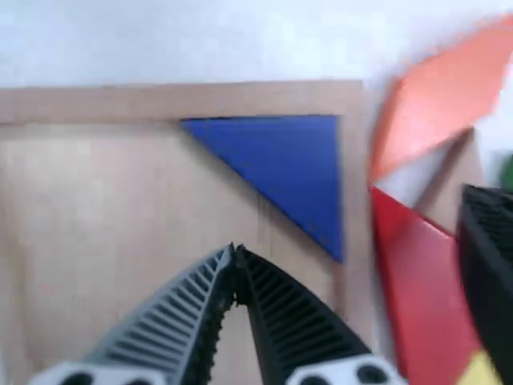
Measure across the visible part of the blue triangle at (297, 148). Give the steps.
Actual size ≈ 3.4 cm
Endpoints: (260, 192), (327, 115)
Apparent size = √((327 - 260)² + (192 - 115)²) = 102 px
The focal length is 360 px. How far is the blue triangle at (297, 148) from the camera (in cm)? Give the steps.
Depth = focal length · actual size / apparent size = 360 · 3.4 / 102 = 12.0 cm
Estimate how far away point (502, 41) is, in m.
0.124
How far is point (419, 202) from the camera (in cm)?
13.0
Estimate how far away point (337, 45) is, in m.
0.118
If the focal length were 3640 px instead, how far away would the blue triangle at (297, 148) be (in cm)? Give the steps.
Depth = focal length · actual size / apparent size = 3640 · 3.4 / 102 = 121.3 cm
